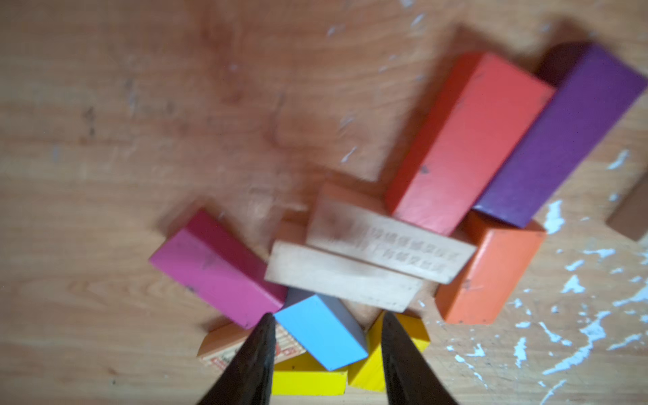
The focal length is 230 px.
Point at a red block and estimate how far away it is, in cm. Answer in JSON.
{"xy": [491, 100], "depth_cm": 7.8}
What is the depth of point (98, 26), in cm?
7.7
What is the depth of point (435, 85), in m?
0.09
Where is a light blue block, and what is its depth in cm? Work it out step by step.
Pixel: (316, 318)
Endpoints: (304, 347), (344, 306)
Size in pixels = sqrt((344 - 304)^2 + (347 - 306)^2) = 57 px
Physical size ≈ 3.2 cm
Distance = focal length * physical size / size in pixels = 230 * 3.2 / 57 = 12.9 cm
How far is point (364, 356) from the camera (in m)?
0.14
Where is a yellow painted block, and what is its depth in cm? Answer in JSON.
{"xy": [365, 372], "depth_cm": 14.6}
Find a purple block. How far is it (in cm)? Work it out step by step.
Pixel: (203, 258)
Endpoints: (202, 299), (246, 247)
Size in pixels = sqrt((246 - 202)^2 + (299 - 247)^2) = 68 px
Physical size ≈ 3.3 cm
Distance = focal length * physical size / size in pixels = 230 * 3.3 / 68 = 11.2 cm
